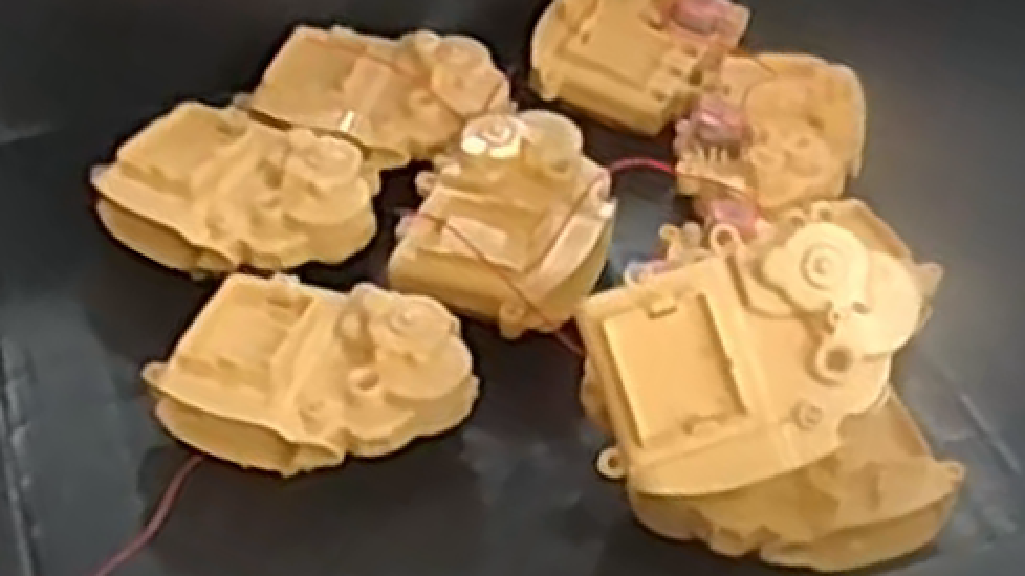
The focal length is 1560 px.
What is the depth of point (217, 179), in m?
0.565
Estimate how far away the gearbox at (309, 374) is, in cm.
52.4
